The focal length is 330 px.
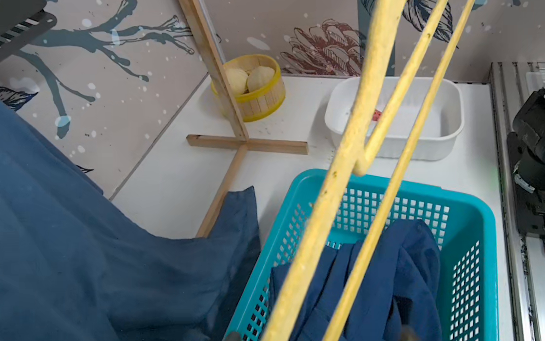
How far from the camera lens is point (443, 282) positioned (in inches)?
17.05

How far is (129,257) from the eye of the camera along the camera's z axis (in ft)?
1.451

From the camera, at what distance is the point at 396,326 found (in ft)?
1.149

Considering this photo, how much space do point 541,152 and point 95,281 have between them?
54.2 cm

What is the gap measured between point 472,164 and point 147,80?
727 millimetres

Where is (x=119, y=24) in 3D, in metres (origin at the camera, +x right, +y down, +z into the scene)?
(-0.323, -0.295, 0.744)

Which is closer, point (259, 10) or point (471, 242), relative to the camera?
point (471, 242)

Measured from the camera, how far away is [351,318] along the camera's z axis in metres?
0.353

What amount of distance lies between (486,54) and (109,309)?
0.806 meters

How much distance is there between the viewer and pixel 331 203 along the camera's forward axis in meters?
0.085

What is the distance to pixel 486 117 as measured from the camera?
1.962ft

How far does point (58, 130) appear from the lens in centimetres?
65.7

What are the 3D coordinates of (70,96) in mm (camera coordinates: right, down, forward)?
(-375, -132, 671)

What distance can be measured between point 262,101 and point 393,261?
0.460m

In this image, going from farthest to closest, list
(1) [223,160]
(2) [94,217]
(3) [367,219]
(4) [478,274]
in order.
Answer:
(1) [223,160] > (3) [367,219] > (2) [94,217] > (4) [478,274]

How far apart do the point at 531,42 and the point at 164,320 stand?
816 mm

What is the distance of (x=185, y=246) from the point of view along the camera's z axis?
1.766 feet

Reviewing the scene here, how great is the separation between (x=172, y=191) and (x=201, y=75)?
417 millimetres

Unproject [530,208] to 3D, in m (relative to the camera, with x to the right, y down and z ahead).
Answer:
(0.386, 0.053, 0.449)

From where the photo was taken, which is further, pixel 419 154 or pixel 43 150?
pixel 419 154

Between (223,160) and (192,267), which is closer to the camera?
(192,267)

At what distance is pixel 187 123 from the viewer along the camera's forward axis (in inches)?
31.94

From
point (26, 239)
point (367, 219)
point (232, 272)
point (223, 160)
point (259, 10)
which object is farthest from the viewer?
point (259, 10)
